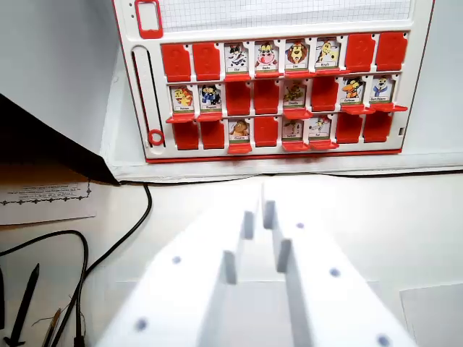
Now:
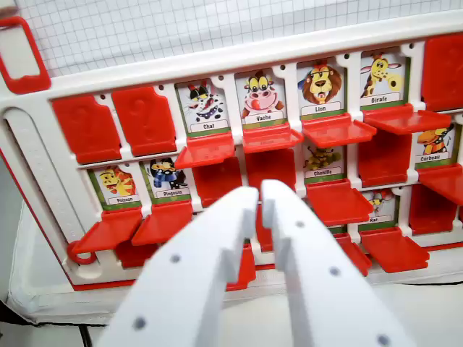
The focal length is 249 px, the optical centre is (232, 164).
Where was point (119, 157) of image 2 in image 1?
[189, 80]
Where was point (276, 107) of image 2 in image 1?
[273, 62]
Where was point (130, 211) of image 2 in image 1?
[188, 113]
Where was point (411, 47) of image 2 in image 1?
[341, 37]
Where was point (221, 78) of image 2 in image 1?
[248, 43]
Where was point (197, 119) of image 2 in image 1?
[231, 65]
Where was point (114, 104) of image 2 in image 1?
[192, 50]
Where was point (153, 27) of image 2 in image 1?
[218, 13]
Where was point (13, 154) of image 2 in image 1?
[132, 71]
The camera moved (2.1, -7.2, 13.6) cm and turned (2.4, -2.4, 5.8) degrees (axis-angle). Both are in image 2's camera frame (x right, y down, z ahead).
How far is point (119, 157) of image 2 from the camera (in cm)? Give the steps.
Same point in image 1: (189, 80)
Lens distortion: small
With the camera's turn undone = (189, 80) rotated by (-2.4, 2.4, -5.8) degrees = (193, 96)
Shift in x = 193 - 119 = 74 px
Pixels from centre = 193 - 232 = -39 px
Depth = (focal length × move right - pixels from centre × move ahead) / shift = (249 × 2.1 - (-39) × 13.6) / 74 = (522.9 - (-530.4)) / 74 = 1053.3 / 74 = 14.2 cm
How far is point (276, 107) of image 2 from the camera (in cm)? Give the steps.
Same point in image 1: (273, 62)
Lens distortion: small
With the camera's turn undone = (273, 62) rotated by (-2.4, 2.4, -5.8) degrees = (273, 69)
Shift in y = 69 - 107 = -38 px
Pixels from centre = 69 - 164 = -95 px
Depth = (focal length × move down - pixels from centre × move ahead) / shift = (249 × (-7.2) - (-95) × 13.6) / (-38) = (-1792.8 - (-1292)) / (-38) = -500.8 / (-38) = 13.2 cm
